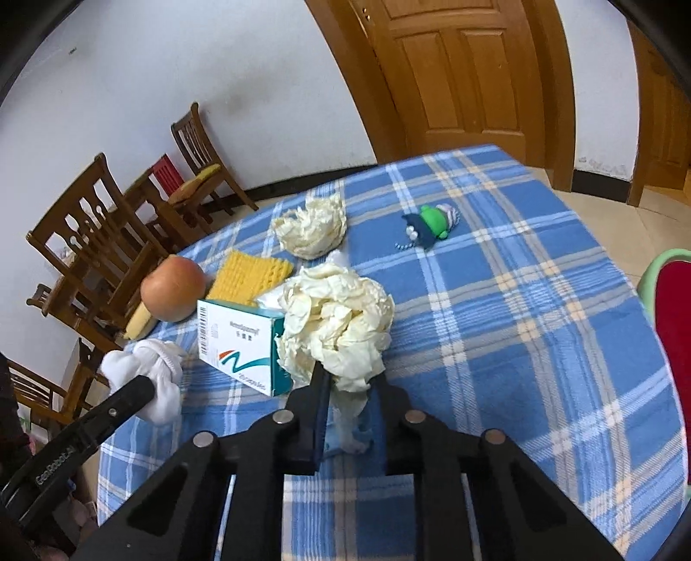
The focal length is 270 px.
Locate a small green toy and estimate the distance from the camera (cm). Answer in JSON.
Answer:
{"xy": [430, 225], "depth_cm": 18.4}

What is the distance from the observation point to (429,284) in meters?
0.171

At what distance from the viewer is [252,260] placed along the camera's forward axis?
241mm

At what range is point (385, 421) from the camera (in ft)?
0.257

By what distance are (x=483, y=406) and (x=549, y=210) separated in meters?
0.175

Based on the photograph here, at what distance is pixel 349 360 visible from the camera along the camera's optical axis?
10.2 centimetres

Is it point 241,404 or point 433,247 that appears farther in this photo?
point 433,247

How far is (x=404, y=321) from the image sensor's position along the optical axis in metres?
0.162

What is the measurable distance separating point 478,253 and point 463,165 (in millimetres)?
142

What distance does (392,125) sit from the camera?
43.90 inches

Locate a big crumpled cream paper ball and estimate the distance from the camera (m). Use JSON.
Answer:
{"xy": [337, 324], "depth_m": 0.109}

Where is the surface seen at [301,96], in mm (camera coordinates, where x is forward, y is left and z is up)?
(1006, 222, 1003)

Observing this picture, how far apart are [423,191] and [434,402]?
197 mm

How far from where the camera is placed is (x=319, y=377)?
0.103m

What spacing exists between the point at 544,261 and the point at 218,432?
0.260 meters

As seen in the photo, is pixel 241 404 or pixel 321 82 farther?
pixel 321 82

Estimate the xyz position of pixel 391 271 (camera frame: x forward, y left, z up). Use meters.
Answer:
(0.190, -0.033, 0.021)

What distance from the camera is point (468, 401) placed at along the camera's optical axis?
0.388ft

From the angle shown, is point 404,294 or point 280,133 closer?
point 404,294
